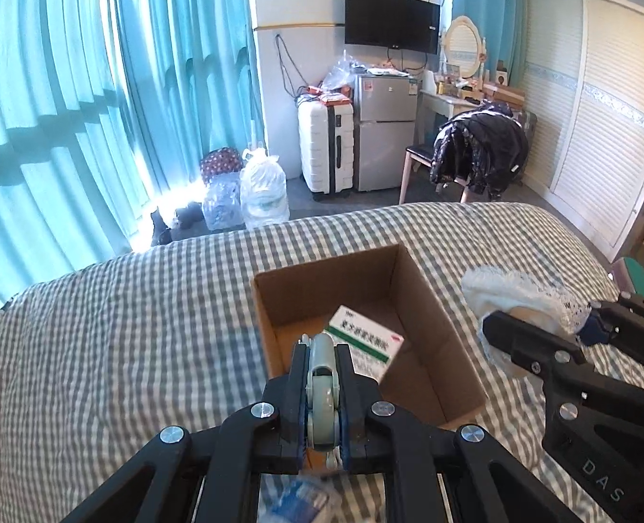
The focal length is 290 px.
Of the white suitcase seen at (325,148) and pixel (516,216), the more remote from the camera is the white suitcase seen at (325,148).
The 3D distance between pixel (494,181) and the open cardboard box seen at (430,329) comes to 112.5 centimeters.
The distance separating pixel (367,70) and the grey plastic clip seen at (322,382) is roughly 190.8 centimeters.
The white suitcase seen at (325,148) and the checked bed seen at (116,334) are 155.2 centimeters apart.
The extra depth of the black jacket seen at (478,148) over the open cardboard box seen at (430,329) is 76.2 centimeters.
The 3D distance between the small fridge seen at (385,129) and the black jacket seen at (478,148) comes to 76.0 centimeters.
